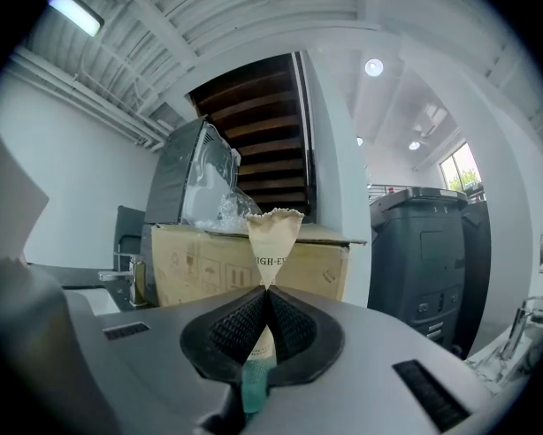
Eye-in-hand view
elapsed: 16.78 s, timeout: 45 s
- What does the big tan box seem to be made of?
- It seems to be made of cardboard.
- Please determine whether pixel column 160, row 239 is closer to the camera than pixel column 191, row 159. Return JSON.
- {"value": true}
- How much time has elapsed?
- 16.78 s
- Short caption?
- Gripper view of a cluttered room
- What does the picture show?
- A wide-angle view past black gripper fingers shows a white-walled room with a cardboard box, clear plastic wrapping and large dark bins.
- Estimate the camera's range to pixel column 293, row 130. (in centimetres) Return JSON.
- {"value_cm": 139.2}
- does the point at column 273, row 235 exceed 5 centimetres in distance from the camera
Return JSON.
- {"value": true}
- I'd like the distance from the camera to pixel column 260, row 194. (in centimetres) Return JSON.
- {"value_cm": 221.0}
